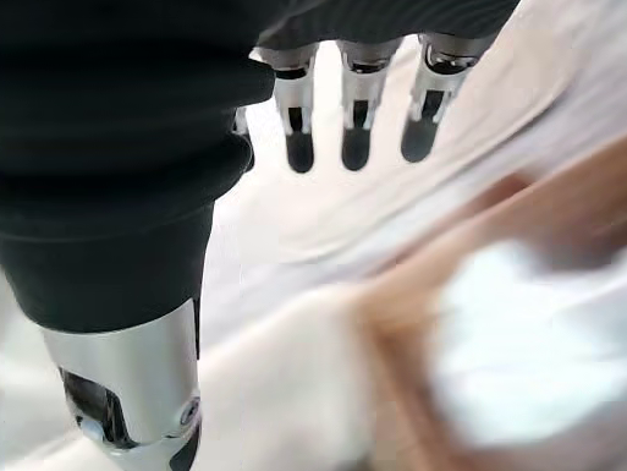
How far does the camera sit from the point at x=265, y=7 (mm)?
approximately 60 millimetres
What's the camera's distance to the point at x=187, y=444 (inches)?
approximately 3.5 inches
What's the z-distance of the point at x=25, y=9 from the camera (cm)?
approximately 4.1 centimetres
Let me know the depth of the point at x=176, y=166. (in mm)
approximately 61 millimetres
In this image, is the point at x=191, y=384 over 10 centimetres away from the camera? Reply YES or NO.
NO
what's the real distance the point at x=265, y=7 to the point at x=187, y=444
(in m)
approximately 0.091 metres
